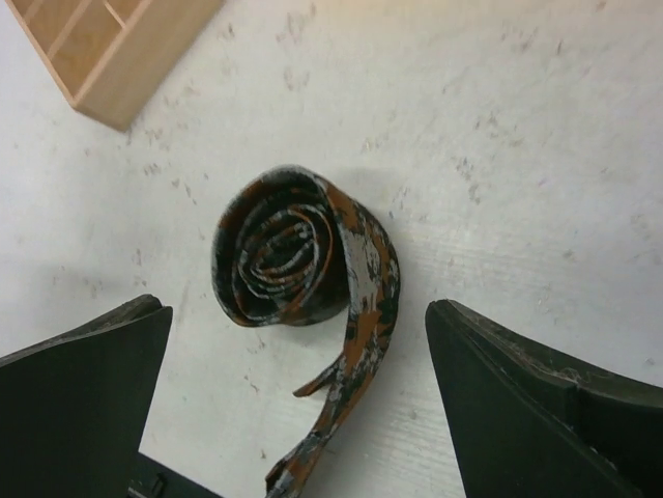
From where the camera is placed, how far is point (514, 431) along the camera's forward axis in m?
0.093

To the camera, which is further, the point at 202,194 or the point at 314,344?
the point at 202,194

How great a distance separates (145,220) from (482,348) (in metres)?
0.340

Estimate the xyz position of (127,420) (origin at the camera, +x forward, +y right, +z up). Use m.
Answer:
(0.116, -0.054, -0.046)

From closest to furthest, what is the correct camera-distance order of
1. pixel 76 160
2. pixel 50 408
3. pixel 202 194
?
pixel 50 408
pixel 202 194
pixel 76 160

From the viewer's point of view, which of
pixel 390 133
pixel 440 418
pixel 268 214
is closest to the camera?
pixel 440 418

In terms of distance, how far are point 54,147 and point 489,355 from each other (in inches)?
19.93

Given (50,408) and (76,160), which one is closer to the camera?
(50,408)

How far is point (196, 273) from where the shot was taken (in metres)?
0.346

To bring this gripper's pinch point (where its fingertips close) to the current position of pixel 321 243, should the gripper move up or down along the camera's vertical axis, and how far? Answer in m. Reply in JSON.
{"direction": "up", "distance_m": 0.021}

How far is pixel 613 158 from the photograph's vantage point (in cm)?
24.0

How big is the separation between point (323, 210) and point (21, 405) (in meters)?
0.197

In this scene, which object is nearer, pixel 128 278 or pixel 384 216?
pixel 384 216

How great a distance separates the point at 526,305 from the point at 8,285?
494 mm

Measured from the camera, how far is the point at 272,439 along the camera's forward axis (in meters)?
0.294

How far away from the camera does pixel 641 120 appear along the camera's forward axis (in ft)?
0.779

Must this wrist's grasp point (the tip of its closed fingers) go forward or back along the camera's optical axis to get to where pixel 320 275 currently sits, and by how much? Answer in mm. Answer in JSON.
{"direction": "forward", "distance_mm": 97}

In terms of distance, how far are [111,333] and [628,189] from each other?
24.6 centimetres

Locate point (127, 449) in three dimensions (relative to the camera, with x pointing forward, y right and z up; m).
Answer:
(0.117, -0.055, -0.054)

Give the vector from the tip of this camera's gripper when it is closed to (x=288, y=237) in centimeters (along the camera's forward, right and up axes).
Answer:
(12.7, -1.5, 2.5)

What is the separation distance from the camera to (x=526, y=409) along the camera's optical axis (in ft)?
0.290

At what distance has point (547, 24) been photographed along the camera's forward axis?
10.47 inches

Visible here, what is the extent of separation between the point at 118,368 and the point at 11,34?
0.643 meters

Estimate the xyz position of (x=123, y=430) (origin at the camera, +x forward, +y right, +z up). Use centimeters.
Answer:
(11.4, -5.5, -4.8)

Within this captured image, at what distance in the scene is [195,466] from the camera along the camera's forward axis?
316mm

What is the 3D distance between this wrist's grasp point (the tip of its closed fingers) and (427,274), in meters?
0.139

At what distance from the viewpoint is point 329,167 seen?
12.27 inches
